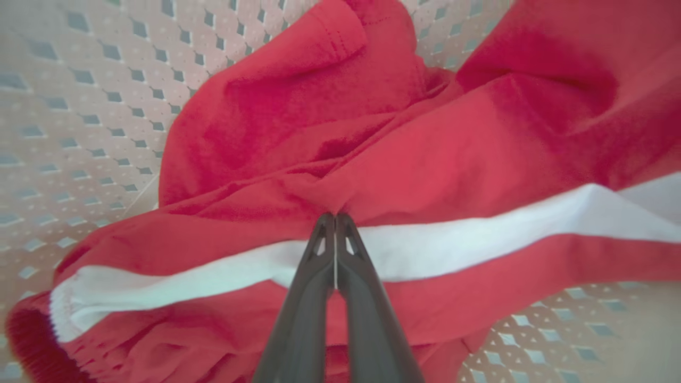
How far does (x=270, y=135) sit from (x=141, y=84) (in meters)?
0.060

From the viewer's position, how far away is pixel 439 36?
0.438ft

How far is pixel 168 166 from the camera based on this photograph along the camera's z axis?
132 millimetres

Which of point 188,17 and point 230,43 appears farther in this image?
point 230,43

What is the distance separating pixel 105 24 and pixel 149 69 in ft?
0.084

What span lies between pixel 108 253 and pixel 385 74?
158 mm

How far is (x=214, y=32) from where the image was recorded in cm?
11.7

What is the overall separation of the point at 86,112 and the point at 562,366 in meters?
0.220

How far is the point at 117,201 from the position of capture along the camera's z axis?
14.4cm

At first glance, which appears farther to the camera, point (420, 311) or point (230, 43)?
point (230, 43)

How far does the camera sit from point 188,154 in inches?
5.15

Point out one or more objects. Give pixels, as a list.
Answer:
- clothing (425,160)

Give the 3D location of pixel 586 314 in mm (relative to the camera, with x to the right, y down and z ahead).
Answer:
(107, 55, 106)

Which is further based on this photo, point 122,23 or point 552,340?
point 552,340

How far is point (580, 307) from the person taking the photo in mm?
109

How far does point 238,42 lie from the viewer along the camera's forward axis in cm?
13.1

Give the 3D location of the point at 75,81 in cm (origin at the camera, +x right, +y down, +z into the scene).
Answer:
(-9.4, -3.7, 8.8)

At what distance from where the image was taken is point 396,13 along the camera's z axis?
13.1 centimetres
